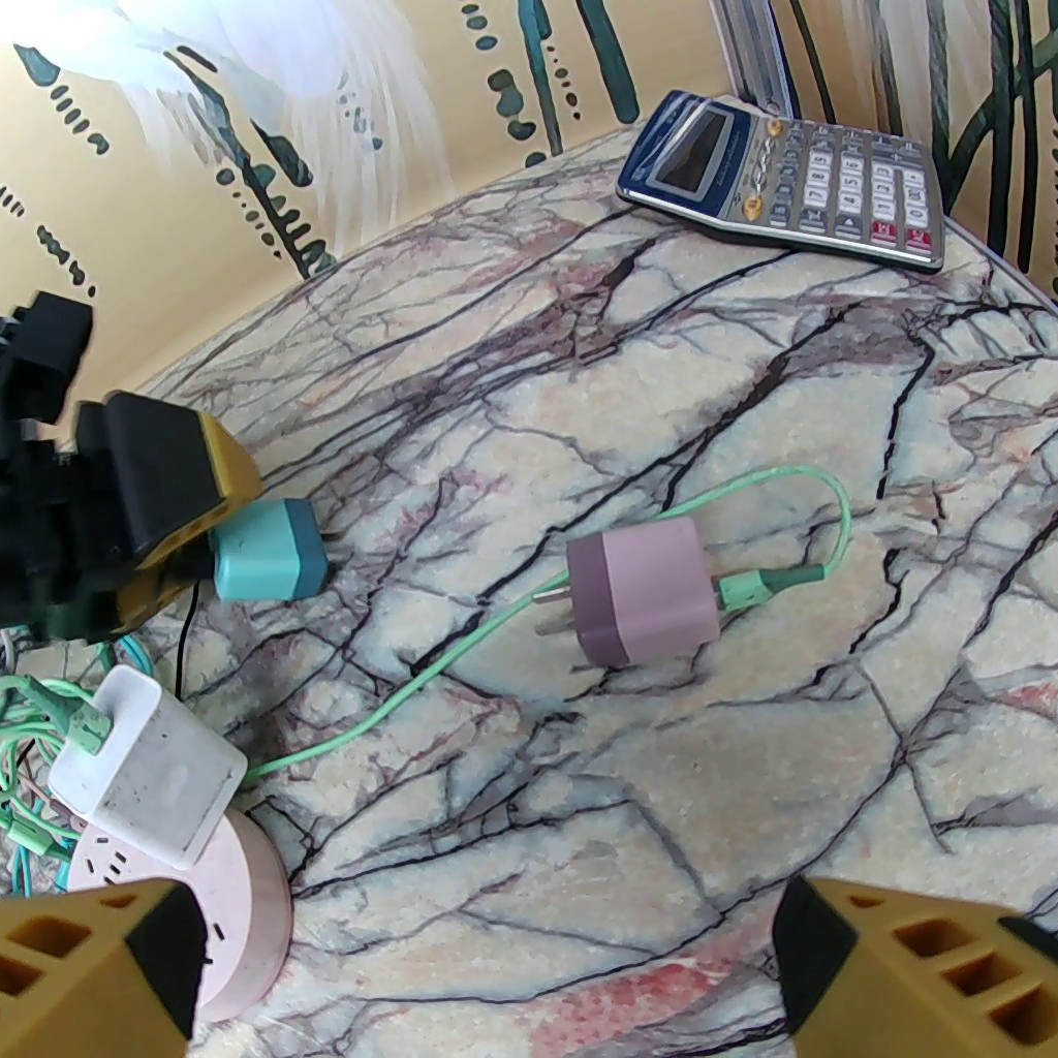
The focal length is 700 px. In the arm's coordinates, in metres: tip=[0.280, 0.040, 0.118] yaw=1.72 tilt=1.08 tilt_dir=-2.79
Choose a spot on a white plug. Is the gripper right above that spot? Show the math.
White plug: pixel (149, 776)
Going straight down, the gripper lands at: (651, 898)
Gap right in the image ≈ -0.144 m
Gap up in the image ≈ 0.033 m
Image right, in the arm's axes = (cos(yaw), sin(yaw)) = (cos(1.72), sin(1.72)) = (-0.149, 0.989)
Image up, in the arm's axes = (-sin(yaw), cos(yaw)) = (-0.989, -0.149)
Move = gap right × image right + gap up × image up = -0.144 × (-0.149, 0.989) + 0.033 × (-0.989, -0.149) = (-0.011, -0.147) m
Goal = tip + move = (0.280, 0.040) + (-0.011, -0.147) = (0.269, -0.107) m
Distance to move = √((-0.011)² + (-0.147)²) = 0.147 m
Lined up (within 0.02 m)? 0.147 ≥ 0.02, so no
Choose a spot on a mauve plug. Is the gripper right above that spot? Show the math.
Mauve plug: pixel (639, 604)
Going straight down, the gripper lands at: (651, 898)
Gap right in the image ≈ 0.007 m
Gap up in the image ≈ 0.090 m
Image right, in the arm's axes = (cos(yaw), sin(yaw)) = (cos(1.72), sin(1.72)) = (-0.149, 0.989)
Image up, in the arm's axes = (-sin(yaw), cos(yaw)) = (-0.989, -0.149)
Move = gap right × image right + gap up × image up = 0.007 × (-0.149, 0.989) + 0.090 × (-0.989, -0.149) = (-0.090, -0.006) m
Goal = tip + move = (0.280, 0.040) + (-0.090, -0.006) = (0.190, 0.034) m
Distance to move = √((-0.090)² + (-0.006)²) = 0.090 m
Lined up (within 0.02 m)? 0.090 ≥ 0.02, so no
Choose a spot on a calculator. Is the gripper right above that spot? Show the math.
Calculator: pixel (788, 187)
Going straight down, the gripper lands at: (651, 898)
Gap right in the image ≈ 0.126 m
Gap up in the image ≈ 0.318 m
Image right, in the arm's axes = (cos(yaw), sin(yaw)) = (cos(1.72), sin(1.72)) = (-0.149, 0.989)
Image up, in the arm's axes = (-sin(yaw), cos(yaw)) = (-0.989, -0.149)
Move = gap right × image right + gap up × image up = 0.126 × (-0.149, 0.989) + 0.318 × (-0.989, -0.149) = (-0.333, 0.077) m
Goal = tip + move = (0.280, 0.040) + (-0.333, 0.077) = (-0.053, 0.117) m
Distance to move = √((-0.333)² + 0.077²) = 0.342 m
Lined up (within 0.02 m)? 0.342 ≥ 0.02, so no
